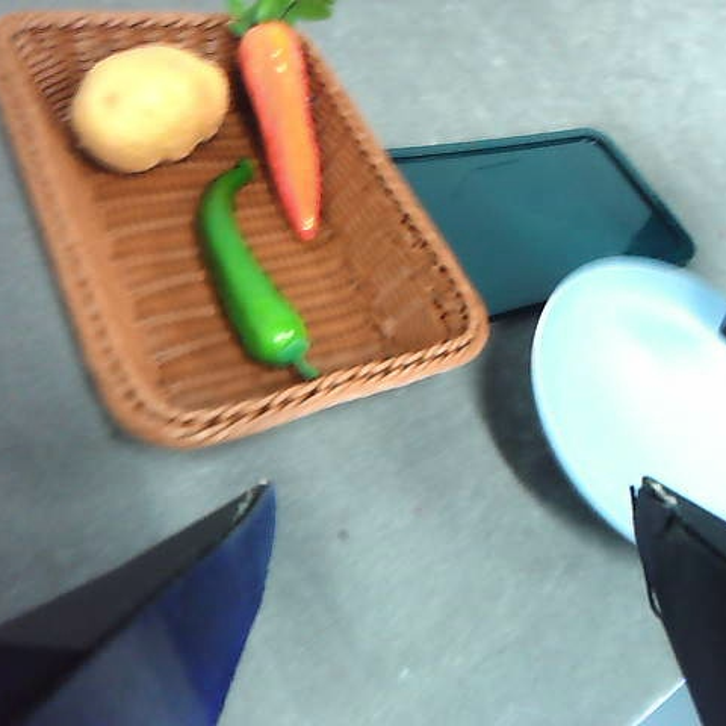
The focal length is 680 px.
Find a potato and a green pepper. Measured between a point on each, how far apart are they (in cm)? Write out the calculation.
Potato: pixel (147, 105), depth ≈ 38.7 cm
Green pepper: pixel (247, 285), depth ≈ 36.5 cm
Offset across the image ≈ 12.1 cm
Depth offset = 38.7 - 36.5 = 2.2 cm
Total distance = √(offset across the image² + depth offset²) = √(12.1² + 2.2²) = 12.3 cm
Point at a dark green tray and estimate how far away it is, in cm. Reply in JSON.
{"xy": [531, 204], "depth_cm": 55.2}
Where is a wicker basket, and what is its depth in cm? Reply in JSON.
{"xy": [415, 244], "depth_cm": 40.5}
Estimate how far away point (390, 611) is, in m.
0.340
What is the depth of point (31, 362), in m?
0.346
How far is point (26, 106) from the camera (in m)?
0.355
